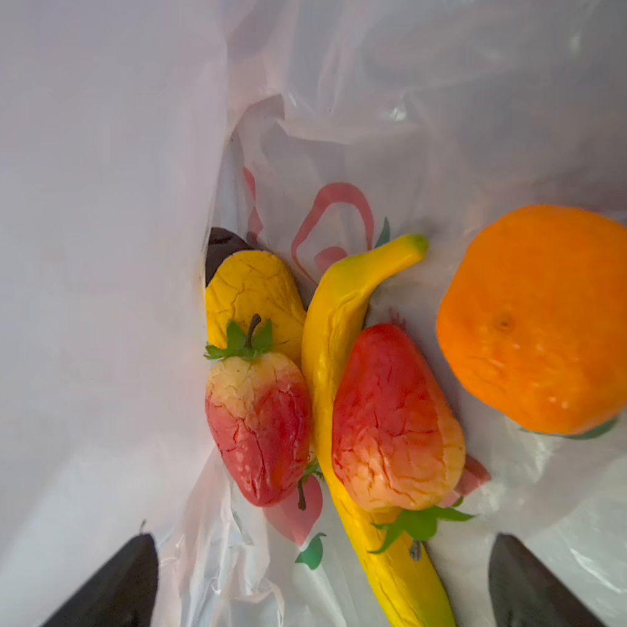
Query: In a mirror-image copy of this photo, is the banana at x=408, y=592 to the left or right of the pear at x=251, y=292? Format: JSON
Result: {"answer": "left"}
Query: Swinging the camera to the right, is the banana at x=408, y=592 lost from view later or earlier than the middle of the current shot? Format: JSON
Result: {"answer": "later"}
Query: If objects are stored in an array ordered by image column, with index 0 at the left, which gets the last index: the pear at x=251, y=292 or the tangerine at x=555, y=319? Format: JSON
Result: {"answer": "the tangerine"}
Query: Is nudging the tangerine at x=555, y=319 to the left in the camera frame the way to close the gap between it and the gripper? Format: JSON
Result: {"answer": "yes"}
